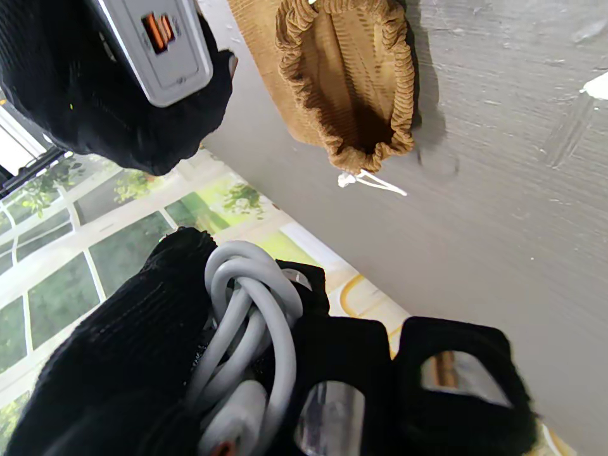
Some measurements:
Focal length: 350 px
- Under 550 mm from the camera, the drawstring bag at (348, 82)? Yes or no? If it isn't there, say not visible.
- Yes.
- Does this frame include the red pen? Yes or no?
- No.
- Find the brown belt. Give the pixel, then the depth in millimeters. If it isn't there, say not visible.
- not visible
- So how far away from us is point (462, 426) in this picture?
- 54 mm.
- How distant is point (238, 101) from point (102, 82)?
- 442 mm.
